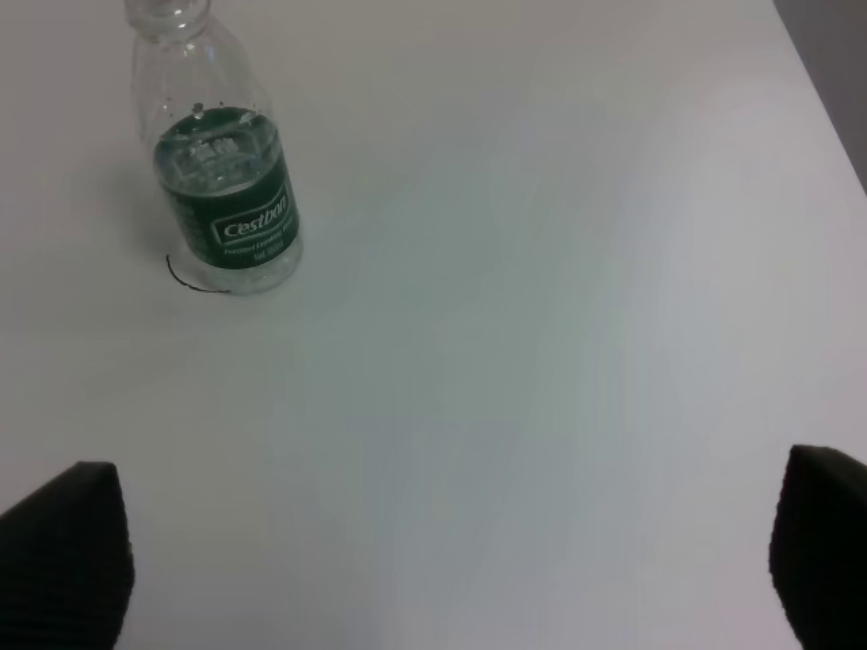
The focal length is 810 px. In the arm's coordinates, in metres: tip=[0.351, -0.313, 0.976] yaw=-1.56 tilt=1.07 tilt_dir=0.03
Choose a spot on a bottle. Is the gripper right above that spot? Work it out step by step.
Bottle: pixel (224, 190)
Where the gripper would land: below the image
Error right in the image ≈ -0.102 m
Error up in the image ≈ 0.234 m
Image right, in the arm's axes = (cos(yaw), sin(yaw)) = (cos(-1.56), sin(-1.56)) = (0.011, -1.000)
Image up, in the arm's axes = (-sin(yaw), cos(yaw)) = (1.000, 0.011)
Move = error right × image right + error up × image up = -0.102 × (0.011, -1.000) + 0.234 × (1.000, 0.011) = (0.233, 0.105) m
New position = tip + move = (0.351, -0.313) + (0.233, 0.105) = (0.584, -0.208) m
Distance to move = √(0.233² + 0.105²) = 0.256 m
Lined up (within 0.02 m)? 0.256 ≥ 0.02, so no
